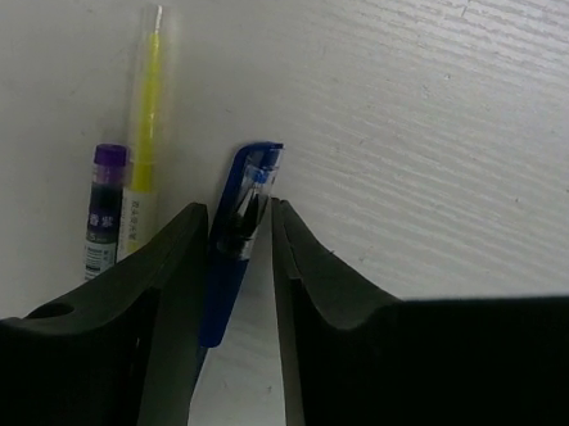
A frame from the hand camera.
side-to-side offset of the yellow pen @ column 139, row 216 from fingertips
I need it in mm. With respect to the gripper tips, the lateral displacement of the yellow pen @ column 139, row 216 is 29 mm left.
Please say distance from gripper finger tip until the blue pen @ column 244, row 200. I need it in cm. The gap between the jaw tips and the blue pen @ column 244, row 200 is about 0.5 cm.
